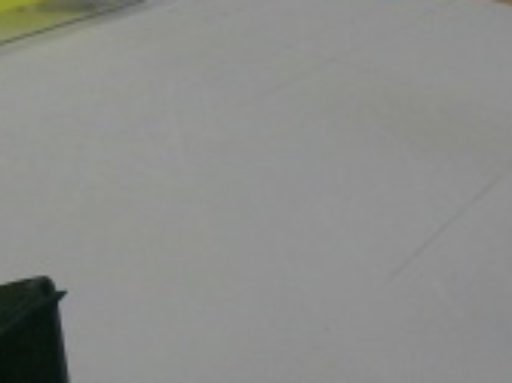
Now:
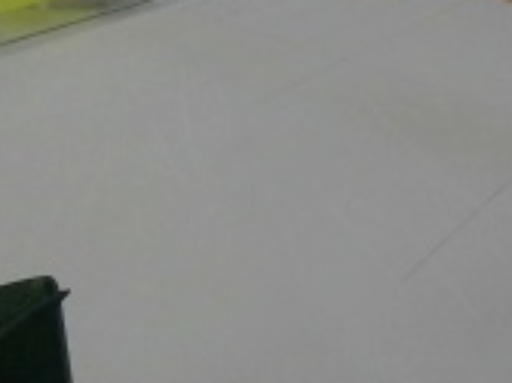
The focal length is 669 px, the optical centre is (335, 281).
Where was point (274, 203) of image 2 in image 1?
[262, 204]
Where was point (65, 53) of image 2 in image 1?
[54, 56]
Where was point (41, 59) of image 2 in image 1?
[29, 62]
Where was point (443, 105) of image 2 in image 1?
[431, 105]
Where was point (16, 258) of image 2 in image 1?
[4, 261]
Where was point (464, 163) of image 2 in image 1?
[453, 163]
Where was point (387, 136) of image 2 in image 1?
[376, 136]
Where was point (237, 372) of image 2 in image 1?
[225, 373]
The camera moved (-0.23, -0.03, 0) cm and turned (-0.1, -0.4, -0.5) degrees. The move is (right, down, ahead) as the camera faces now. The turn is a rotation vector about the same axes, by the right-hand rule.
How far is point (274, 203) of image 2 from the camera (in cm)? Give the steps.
Same point in image 1: (262, 204)
Lens distortion: small
Corrected for the turn = (262, 204) rotated by (0.1, 0.4, 0.5) degrees = (267, 202)
Parallax in x = 267 - 274 = -7 px, too small to triangulate
Depth by eye ≈ 24.1 cm
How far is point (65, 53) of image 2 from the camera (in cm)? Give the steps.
Same point in image 1: (54, 56)
Lens distortion: small
Corrected for the turn = (54, 56) rotated by (0.1, 0.4, 0.5) degrees = (61, 53)
Parallax in x = 61 - 65 = -4 px, too small to triangulate
Depth by eye ≈ 33.7 cm
